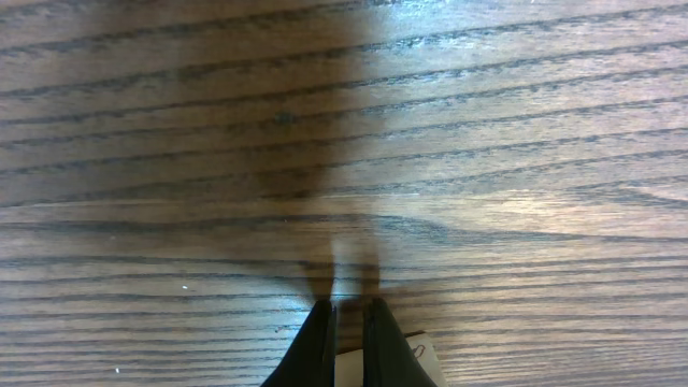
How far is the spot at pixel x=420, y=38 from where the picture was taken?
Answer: 7.3 centimeters
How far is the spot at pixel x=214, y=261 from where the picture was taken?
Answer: 9.1 centimeters
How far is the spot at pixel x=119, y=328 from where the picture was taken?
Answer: 9.7 centimeters
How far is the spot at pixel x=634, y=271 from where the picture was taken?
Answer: 10.6 centimeters
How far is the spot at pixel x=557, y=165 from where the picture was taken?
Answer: 8.8 centimeters
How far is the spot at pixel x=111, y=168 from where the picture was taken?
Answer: 7.8 centimeters
